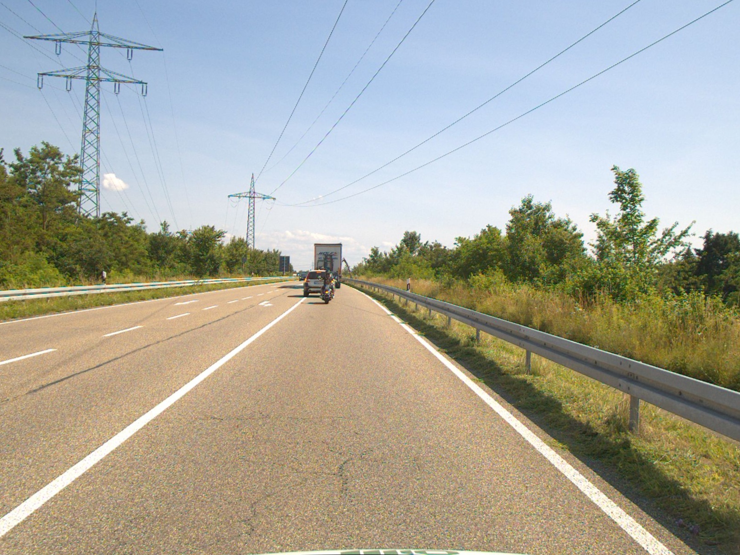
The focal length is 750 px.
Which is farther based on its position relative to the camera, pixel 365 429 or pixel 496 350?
pixel 496 350

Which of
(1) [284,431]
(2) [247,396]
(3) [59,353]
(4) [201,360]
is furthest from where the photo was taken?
(3) [59,353]

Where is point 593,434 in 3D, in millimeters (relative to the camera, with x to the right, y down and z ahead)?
(2032, 1363, 6817)

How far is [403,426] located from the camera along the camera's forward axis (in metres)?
7.24

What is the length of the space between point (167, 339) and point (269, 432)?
934 centimetres

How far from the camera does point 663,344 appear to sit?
1448cm

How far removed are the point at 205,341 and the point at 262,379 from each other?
5496mm

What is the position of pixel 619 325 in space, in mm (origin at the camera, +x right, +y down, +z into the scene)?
(5700, 1048, 17109)

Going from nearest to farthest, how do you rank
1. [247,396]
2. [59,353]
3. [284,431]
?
[284,431]
[247,396]
[59,353]

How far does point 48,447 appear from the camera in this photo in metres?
6.28

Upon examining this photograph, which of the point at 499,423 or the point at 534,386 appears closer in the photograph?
the point at 499,423

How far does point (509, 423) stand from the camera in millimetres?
7603

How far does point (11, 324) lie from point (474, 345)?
1258 cm

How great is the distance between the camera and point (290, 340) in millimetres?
15904

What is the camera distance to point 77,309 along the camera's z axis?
2652 centimetres

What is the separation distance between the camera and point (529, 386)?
31.2 feet

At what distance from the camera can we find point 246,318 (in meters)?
22.5

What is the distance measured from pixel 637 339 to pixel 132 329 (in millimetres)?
11505

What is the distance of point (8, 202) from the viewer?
41627 millimetres

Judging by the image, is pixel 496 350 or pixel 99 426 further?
pixel 496 350

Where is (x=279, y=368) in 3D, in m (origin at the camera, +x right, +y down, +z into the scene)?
(-1.38, 1.33, 11.39)

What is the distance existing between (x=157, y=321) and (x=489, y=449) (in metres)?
16.4

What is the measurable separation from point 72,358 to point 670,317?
1173cm
